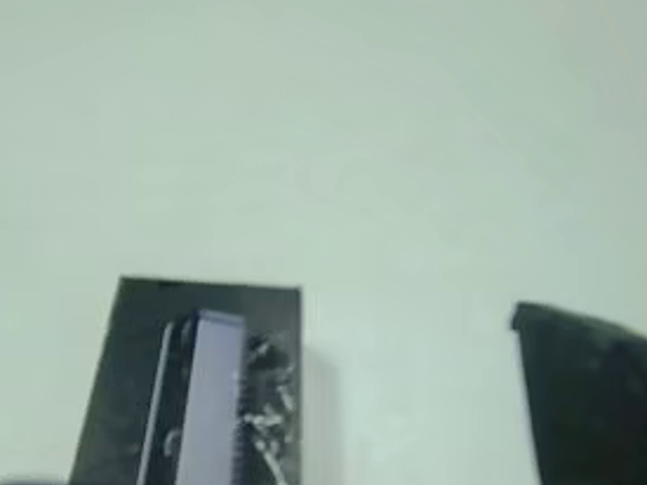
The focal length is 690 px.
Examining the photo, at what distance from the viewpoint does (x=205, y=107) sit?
32.4 centimetres

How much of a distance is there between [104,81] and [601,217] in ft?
0.73

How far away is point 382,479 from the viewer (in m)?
0.19

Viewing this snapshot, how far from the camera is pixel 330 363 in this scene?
0.725 feet

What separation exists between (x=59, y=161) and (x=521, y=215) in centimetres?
18.6

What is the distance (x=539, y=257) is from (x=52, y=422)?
0.18 m

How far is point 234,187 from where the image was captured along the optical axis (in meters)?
0.28

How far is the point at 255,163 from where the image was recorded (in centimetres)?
29.5

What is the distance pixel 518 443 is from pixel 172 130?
19.3cm

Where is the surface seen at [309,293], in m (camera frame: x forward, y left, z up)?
(0.243, 0.005, -0.017)

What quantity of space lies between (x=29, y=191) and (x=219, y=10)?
16.9 cm

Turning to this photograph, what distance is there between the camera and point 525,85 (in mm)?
357

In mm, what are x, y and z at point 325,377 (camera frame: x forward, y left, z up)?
(217, -1, -42)

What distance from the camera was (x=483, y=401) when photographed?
0.709ft

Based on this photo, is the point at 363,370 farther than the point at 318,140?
No

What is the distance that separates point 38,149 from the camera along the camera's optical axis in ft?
0.95

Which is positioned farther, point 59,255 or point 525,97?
point 525,97

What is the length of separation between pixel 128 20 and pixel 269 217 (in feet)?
0.55

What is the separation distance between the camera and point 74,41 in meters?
0.36

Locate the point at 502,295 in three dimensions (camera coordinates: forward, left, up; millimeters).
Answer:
(252, -62, -19)

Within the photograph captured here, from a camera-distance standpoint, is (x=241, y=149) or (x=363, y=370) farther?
(x=241, y=149)
